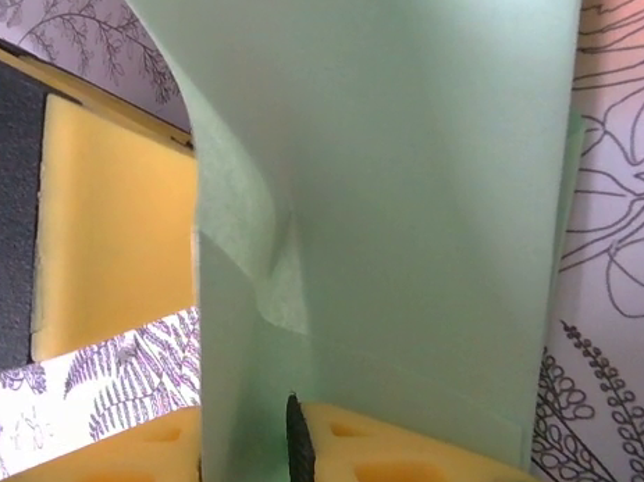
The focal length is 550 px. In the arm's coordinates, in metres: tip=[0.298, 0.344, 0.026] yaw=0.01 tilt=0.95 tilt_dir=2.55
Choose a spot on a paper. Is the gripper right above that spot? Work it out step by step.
Paper: pixel (367, 45)
Going straight down, the gripper lands at: (257, 428)
Offset right in the picture ≈ 0.022 m
Offset up in the picture ≈ 0.062 m
Picture right, in the arm's axes = (cos(yaw), sin(yaw)) = (cos(0.01), sin(0.01)) = (1.000, 0.010)
Picture up, in the arm's axes = (-sin(yaw), cos(yaw)) = (-0.010, 1.000)
Move = offset right * picture right + offset up * picture up = 0.022 * (1.000, 0.010) + 0.062 * (-0.010, 1.000) = (0.021, 0.062) m
Goal = tip + move = (0.298, 0.344) + (0.021, 0.062) = (0.319, 0.406) m
Distance to move = sqrt(0.021^2 + 0.062^2) = 0.065 m
Lined up (within 0.02 m)? 0.065 >= 0.02, so no
